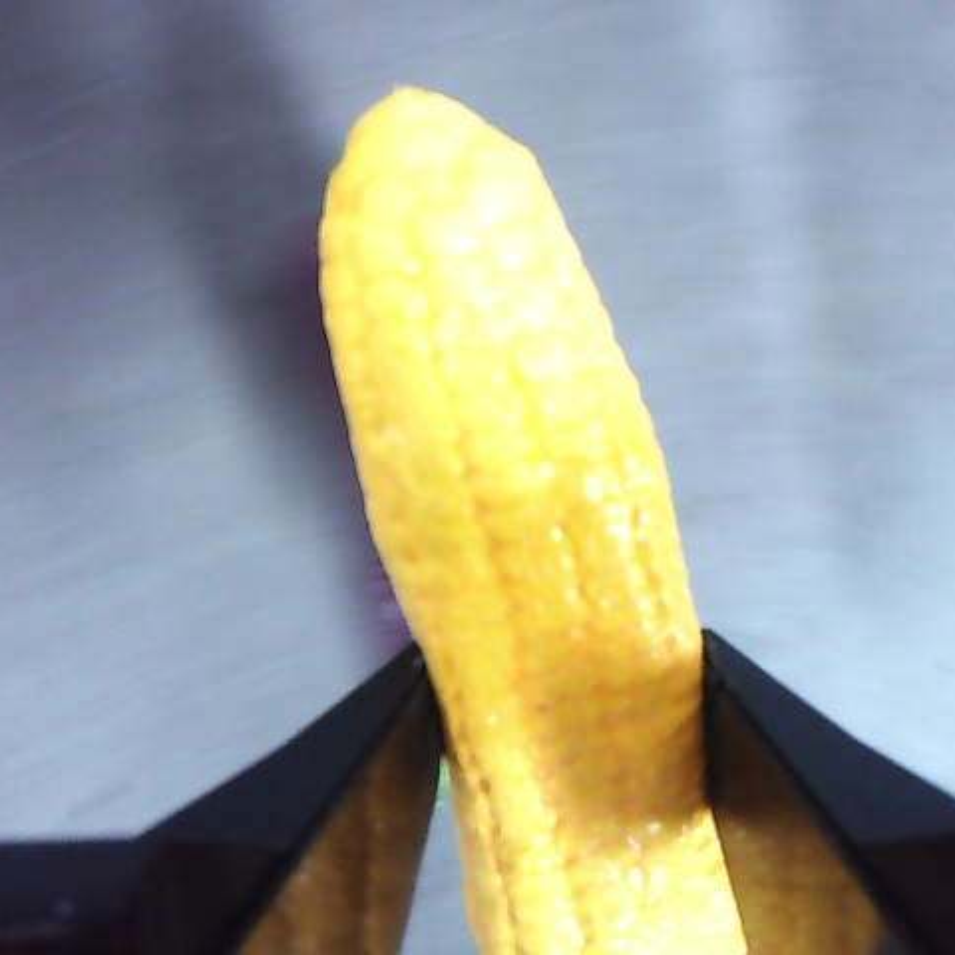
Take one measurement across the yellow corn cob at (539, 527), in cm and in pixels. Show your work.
True span ≈ 5.6 cm
Opposite edges: (385, 562), (668, 498)
Span in the image = sqrt((668 - 385)^2 + (562 - 498)^2) = 290 px
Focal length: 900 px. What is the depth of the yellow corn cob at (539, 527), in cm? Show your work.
Distance from the camera = focal length * true span / span in the image = 900 * 5.6 / 290 = 17.4 cm
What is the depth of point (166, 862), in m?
0.099
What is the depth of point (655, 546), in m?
0.171
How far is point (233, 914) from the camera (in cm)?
10.9
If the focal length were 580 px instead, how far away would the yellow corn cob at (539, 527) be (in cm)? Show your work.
Distance from the camera = focal length * true span / span in the image = 580 * 5.6 / 290 = 11.2 cm
